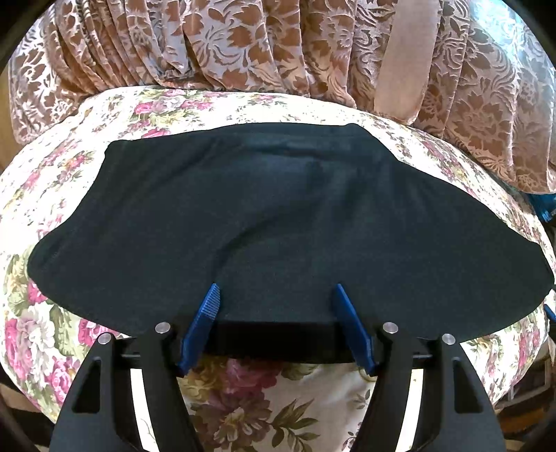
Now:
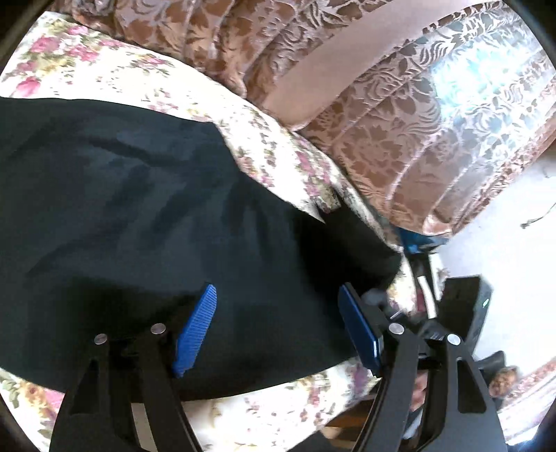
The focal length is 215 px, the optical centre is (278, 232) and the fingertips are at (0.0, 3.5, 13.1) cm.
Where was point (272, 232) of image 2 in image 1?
[434, 202]
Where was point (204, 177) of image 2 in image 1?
[367, 163]
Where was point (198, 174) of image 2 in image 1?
[363, 161]
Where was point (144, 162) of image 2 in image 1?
[314, 159]
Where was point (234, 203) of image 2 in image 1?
[396, 181]
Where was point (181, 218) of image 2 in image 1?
[361, 196]
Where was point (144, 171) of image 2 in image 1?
[316, 165]
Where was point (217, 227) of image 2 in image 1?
[390, 200]
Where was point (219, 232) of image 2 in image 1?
[392, 204]
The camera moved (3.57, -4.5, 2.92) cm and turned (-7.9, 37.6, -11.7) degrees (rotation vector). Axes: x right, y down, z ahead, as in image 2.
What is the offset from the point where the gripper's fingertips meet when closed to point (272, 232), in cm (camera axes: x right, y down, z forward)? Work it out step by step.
Same point in image 1: (434, 202)
Lens distortion: large, but it has little effect on this depth
Without the rotation = (434, 202) rotated by (7.9, -37.6, 11.7) degrees = (279, 193)
Disparity in y = 193 - 232 = -39 px
Pixels from centre = 193 - 232 = -39 px
Depth = (focal length * move down - pixels from centre * move ahead) / disparity = (215 * (-4.5) - (-39) * 2.92) / (-39) = (-967.5 - (-113.88)) / (-39) = -853.62 / (-39) = 21.9 cm
Right of the camera = (x - centre x) * depth / focal length = (272 - 278) * 21.9 / 215 = -0.6 cm
Down from the camera = (y - centre y) * depth / focal length = (232 - 232) * 21.9 / 215 = 0.0 cm
From the fingertips = (right, down, depth) - fingertips = (-0.6, 0.0, 21.9) - (0.0, 3.5, 13.1) = (-0.6, -3.5, 8.8) cm
If I closed now, would that point be between the fingertips? no
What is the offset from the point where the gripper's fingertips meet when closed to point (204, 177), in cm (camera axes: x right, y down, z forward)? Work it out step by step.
Same point in image 1: (367, 163)
Lens distortion: large, but it has little effect on this depth
Without the rotation = (367, 163) rotated by (7.9, -37.6, 11.7) degrees = (237, 139)
Disparity in y = 139 - 177 = -38 px
Pixels from centre = 139 - 232 = -93 px
Depth = (focal length * move down - pixels from centre * move ahead) / disparity = (215 * (-4.5) - (-93) * 2.92) / (-38) = (-967.5 - (-271.56)) / (-38) = -695.94 / (-38) = 18.3 cm
Right of the camera ~ -6.7 cm
Down from the camera ~ -5.0 cm
From the fingertips = (right, down, depth) - fingertips = (-6.7, -5.0, 18.3) - (0.0, 3.5, 13.1) = (-6.7, -8.5, 5.2) cm
If I closed now, would that point be between the fingertips? no
